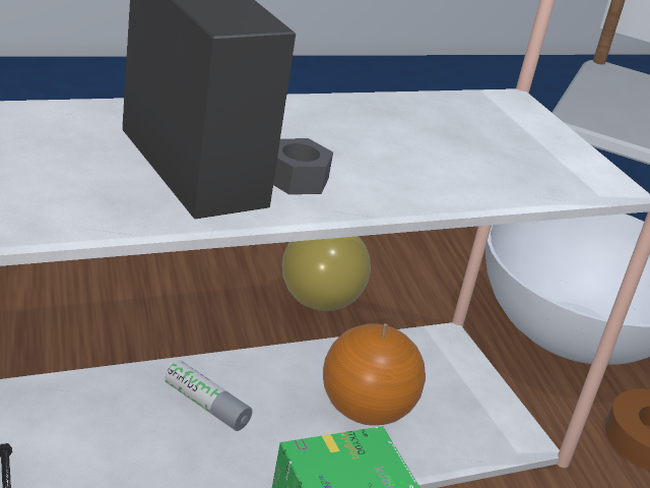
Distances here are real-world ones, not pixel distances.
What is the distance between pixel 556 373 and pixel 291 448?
30.1cm

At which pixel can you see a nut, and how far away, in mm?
(302, 167), 550 mm

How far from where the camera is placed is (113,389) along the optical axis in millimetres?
713

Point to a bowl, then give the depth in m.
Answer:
(572,280), 0.913 m

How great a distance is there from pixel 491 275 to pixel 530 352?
7.2 centimetres

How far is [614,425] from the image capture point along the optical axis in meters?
0.751

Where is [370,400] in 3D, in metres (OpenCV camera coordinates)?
(0.030, 0.102, 0.687)

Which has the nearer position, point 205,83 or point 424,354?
point 205,83

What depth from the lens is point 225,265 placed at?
0.872m

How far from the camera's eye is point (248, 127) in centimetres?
50.7

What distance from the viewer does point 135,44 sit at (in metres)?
0.552

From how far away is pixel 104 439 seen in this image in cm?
67.2

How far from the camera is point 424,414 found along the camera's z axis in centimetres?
74.2

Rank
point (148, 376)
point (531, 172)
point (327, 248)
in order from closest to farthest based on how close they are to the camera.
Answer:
point (531, 172)
point (148, 376)
point (327, 248)

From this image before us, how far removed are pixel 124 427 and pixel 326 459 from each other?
6.38 inches

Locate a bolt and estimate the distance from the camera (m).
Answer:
(5, 464), 0.633 m

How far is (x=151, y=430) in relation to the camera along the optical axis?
26.98 inches

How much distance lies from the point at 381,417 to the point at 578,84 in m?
1.643

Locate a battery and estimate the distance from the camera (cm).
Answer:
[208, 395], 69.9 cm

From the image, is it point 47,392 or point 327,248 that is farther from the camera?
point 327,248

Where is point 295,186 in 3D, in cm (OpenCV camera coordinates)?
(-1.6, -3.0, 55.6)
